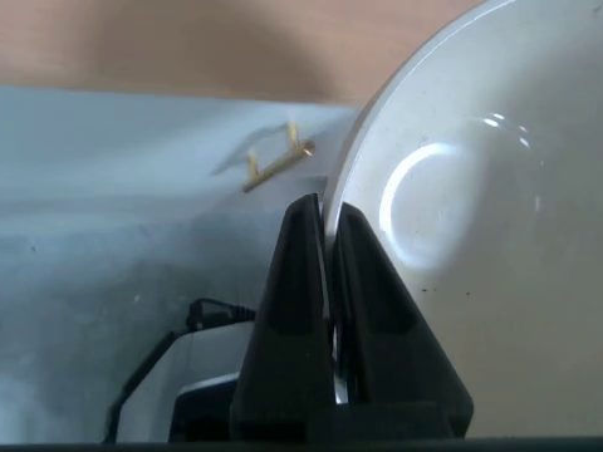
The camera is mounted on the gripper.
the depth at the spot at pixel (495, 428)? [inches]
It's 6.0 in away.
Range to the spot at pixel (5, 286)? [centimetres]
Looks like 71.9 cm.
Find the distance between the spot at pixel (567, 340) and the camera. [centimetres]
It's 16.7 cm away.
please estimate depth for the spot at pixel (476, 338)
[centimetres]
The depth is 17.1 cm.
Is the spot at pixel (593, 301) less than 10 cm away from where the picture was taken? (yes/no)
no
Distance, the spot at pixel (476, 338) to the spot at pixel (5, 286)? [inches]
About 32.3 in, straight-line.
